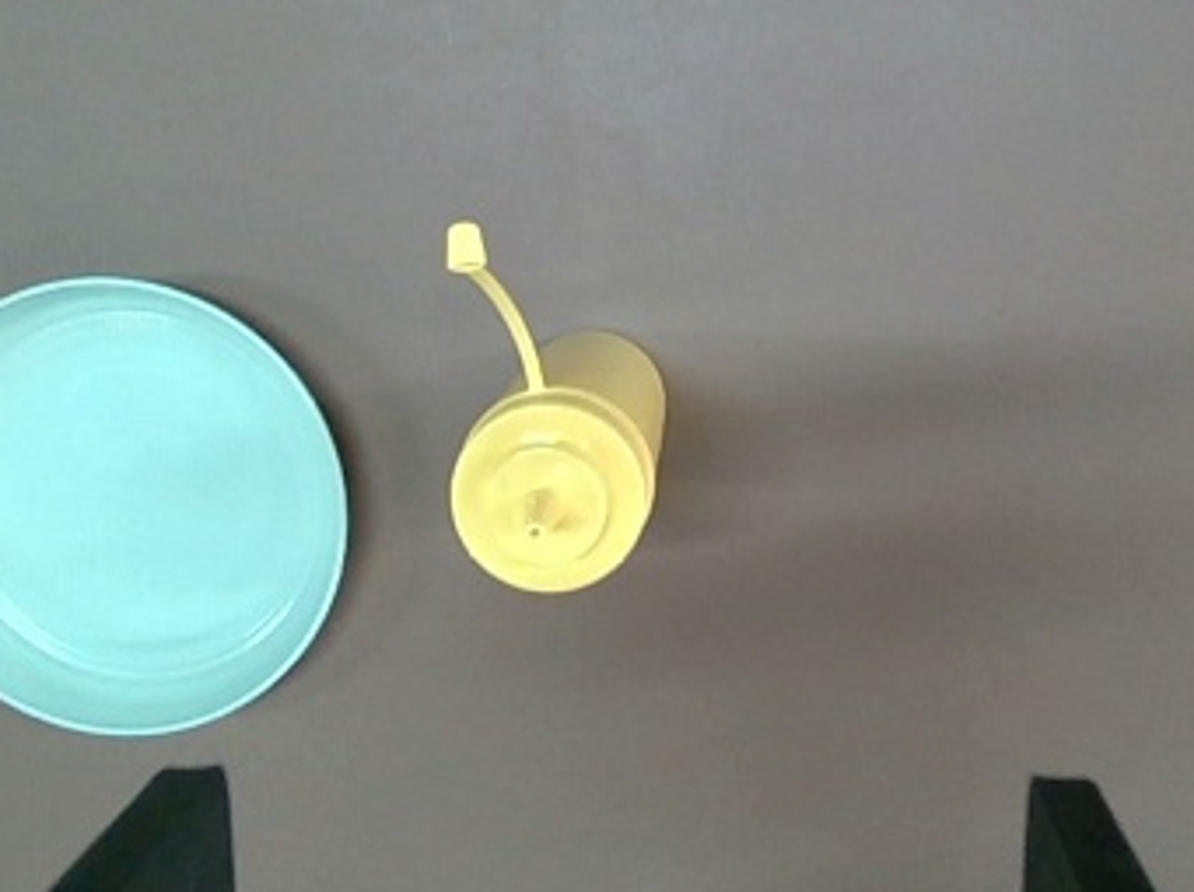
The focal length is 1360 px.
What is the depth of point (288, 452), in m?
0.578
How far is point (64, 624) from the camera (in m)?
0.591
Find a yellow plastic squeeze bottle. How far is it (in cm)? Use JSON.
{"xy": [554, 484], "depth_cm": 41.0}
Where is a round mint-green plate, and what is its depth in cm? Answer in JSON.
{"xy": [110, 470], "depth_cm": 58.3}
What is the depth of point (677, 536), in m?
0.589
